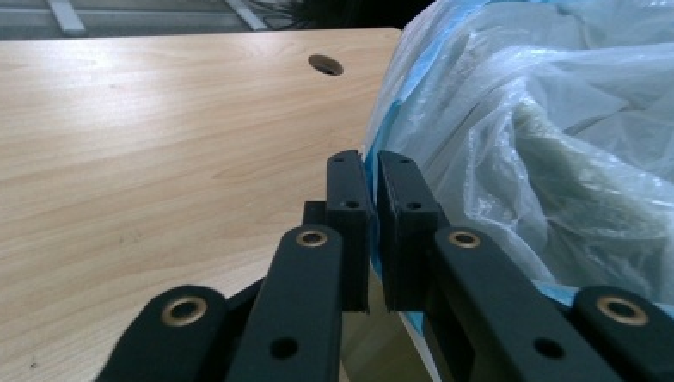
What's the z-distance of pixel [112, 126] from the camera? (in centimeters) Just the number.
30.7
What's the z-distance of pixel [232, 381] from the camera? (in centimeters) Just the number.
4.6
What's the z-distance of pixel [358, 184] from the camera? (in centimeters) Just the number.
9.7
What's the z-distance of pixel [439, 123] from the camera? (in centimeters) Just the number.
15.3
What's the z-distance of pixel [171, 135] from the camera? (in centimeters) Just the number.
32.1
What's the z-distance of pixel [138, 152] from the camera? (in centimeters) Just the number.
29.7
